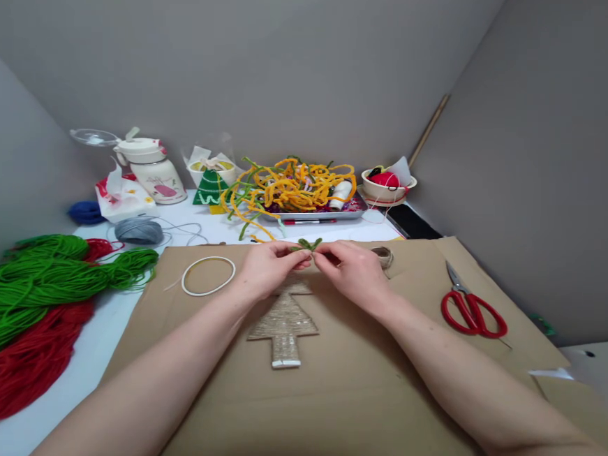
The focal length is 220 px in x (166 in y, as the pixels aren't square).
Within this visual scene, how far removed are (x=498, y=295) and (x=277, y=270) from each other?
38.8cm

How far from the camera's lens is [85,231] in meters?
0.45

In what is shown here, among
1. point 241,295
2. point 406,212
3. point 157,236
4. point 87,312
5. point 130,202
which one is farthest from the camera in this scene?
point 406,212

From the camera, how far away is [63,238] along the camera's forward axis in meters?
0.34

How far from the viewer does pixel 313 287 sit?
0.36m

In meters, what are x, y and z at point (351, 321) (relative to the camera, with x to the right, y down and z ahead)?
(0.070, 0.185, 0.318)

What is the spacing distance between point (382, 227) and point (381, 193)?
0.12 meters

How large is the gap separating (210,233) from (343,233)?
0.946 ft

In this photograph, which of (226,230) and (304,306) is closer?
(304,306)

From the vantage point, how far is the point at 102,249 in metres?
0.39

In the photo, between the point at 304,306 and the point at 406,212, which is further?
the point at 406,212

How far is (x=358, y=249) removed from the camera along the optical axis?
274 mm

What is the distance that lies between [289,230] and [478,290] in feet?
1.24

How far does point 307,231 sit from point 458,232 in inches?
13.10

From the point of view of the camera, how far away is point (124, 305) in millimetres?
320

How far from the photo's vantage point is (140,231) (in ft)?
1.24

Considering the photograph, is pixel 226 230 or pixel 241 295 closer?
pixel 241 295

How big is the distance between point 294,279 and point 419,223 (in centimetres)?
40.4

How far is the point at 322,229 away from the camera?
496 millimetres

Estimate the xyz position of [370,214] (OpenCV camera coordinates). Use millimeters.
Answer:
(169, -43, 556)

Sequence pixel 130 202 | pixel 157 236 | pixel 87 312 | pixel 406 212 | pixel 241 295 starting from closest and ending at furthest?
pixel 241 295, pixel 87 312, pixel 157 236, pixel 130 202, pixel 406 212

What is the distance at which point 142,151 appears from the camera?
43.0cm

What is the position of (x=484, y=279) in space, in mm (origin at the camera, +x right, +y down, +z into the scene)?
(329, 125, 398)
